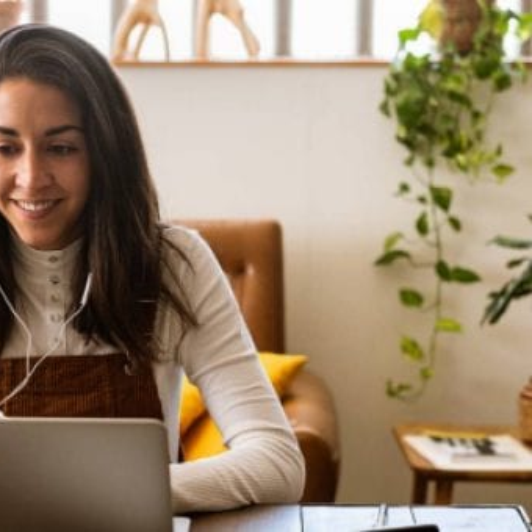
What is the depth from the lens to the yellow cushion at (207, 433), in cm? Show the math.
Edges: (180, 407), (307, 362)
True size across the line of sight ≈ 25.0 cm
Apparent size = √((307 - 180)² + (407 - 362)²) = 135 px
Focal length ≈ 1320 px
Distance from the camera = focal length · true size / apparent size = 1320 · 25.0 / 135 = 244.4 cm
